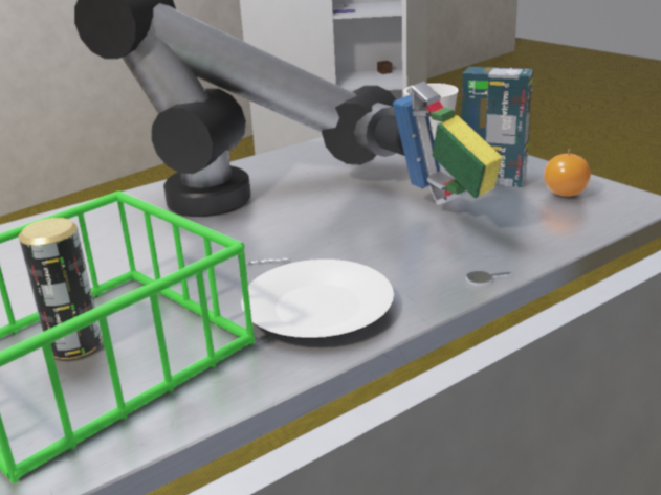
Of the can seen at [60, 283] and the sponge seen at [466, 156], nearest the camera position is the can.
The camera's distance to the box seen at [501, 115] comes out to 1.030 meters.
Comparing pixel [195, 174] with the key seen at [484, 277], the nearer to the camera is the key seen at [484, 277].
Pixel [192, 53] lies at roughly 0.992 meters from the camera.
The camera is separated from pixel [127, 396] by 0.674 meters.
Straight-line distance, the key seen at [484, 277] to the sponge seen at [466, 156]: 0.149 meters.
